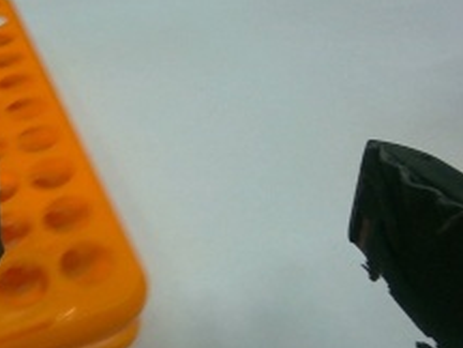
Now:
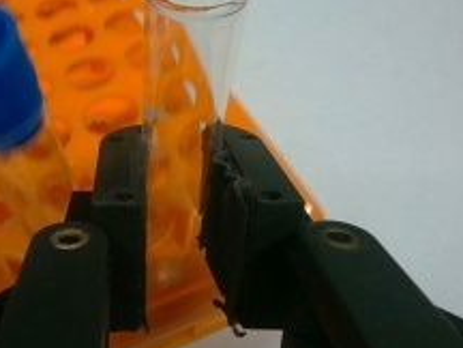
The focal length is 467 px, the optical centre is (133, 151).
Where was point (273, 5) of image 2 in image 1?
[171, 95]
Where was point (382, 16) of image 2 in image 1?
[259, 111]
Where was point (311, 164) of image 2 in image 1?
[178, 236]
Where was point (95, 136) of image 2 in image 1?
out of view
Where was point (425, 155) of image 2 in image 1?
[272, 232]
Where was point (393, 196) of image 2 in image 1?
[240, 266]
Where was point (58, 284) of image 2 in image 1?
on the gripper
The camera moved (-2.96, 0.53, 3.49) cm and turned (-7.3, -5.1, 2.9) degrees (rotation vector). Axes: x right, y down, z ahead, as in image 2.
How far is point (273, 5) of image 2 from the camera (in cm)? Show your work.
Same point in image 1: (171, 95)
Lens distortion: small
With the camera's turn undone = (171, 95) rotated by (7.3, 5.1, -2.9) degrees = (210, 29)
Parallax in x = 210 - 273 = -63 px
Pixels from centre = 210 - 133 = 77 px
Depth = (focal length * move right - pixels from centre * move ahead) / parallax = (467 * (-2.96) - 77 * 3.49) / (-63) = (-1382.32 - 268.73) / (-63) = -1651.05 / (-63) = 26.2 cm
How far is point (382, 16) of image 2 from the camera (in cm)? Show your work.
Same point in image 1: (259, 111)
Lens distortion: small
With the camera's turn undone = (259, 111) rotated by (7.3, 5.1, -2.9) degrees = (304, 40)
Parallax in x = 304 - 382 = -78 px
Pixels from centre = 304 - 133 = 171 px
Depth = (focal length * move right - pixels from centre * move ahead) / parallax = (467 * (-2.96) - 171 * 3.49) / (-78) = (-1382.32 - 596.79) / (-78) = -1979.11 / (-78) = 25.4 cm
